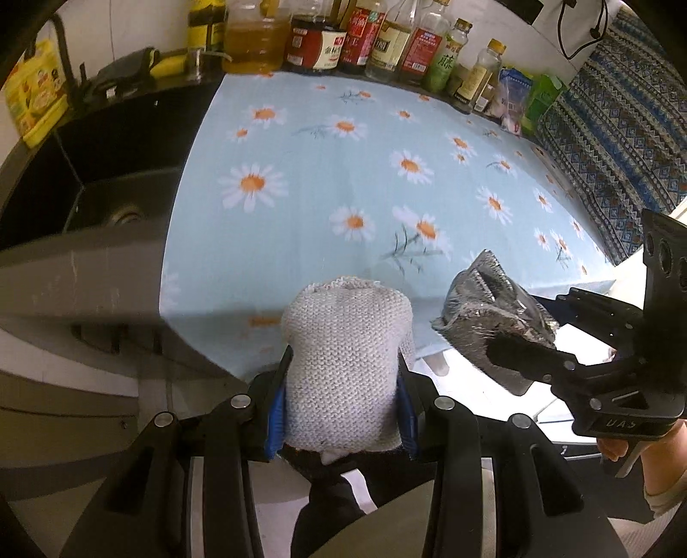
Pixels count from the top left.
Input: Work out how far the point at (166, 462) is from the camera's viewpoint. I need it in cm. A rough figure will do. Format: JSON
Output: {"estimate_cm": 5}
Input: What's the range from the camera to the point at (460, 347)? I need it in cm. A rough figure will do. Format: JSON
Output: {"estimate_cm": 14}
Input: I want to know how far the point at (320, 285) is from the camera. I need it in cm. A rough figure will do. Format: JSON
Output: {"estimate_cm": 11}
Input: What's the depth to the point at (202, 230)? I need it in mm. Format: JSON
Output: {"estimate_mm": 194}
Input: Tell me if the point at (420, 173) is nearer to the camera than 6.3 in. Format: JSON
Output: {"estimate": false}
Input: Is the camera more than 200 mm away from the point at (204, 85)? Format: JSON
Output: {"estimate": true}
